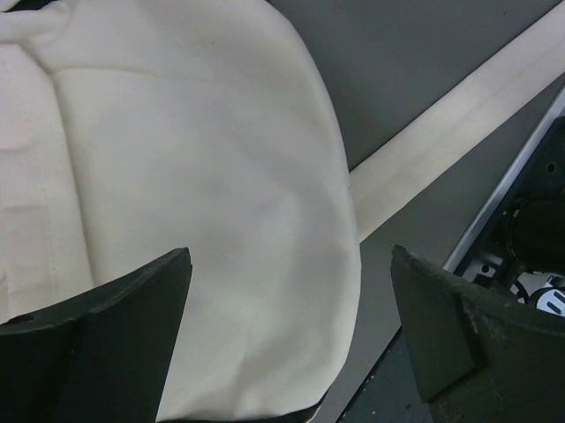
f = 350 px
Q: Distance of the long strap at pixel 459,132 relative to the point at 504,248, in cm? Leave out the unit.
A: 10.2
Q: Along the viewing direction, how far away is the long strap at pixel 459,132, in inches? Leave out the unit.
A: 10.8
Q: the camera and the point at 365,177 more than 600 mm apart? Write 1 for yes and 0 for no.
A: 0
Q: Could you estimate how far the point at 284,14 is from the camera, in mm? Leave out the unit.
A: 249
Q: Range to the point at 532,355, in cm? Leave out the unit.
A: 6.1
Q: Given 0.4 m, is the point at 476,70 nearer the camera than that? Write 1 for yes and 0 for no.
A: 1
